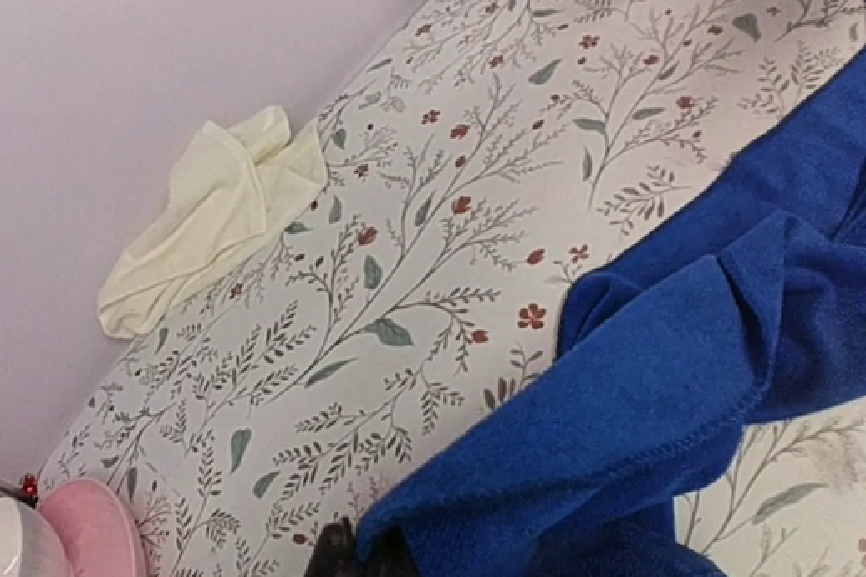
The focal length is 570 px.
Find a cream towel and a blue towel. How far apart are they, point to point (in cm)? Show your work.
Cream towel: pixel (243, 179), depth ≈ 49.0 cm
Blue towel: pixel (753, 313), depth ≈ 19.0 cm
Offset in the image plane ≈ 27.4 cm
Depth offset = 49.0 - 19.0 = 30.0 cm
Total distance = √(offset in the image plane² + depth offset²) = √(27.4² + 30.0²) = 40.6 cm
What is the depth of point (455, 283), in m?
0.343
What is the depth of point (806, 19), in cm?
28.5
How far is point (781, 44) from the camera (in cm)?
28.9
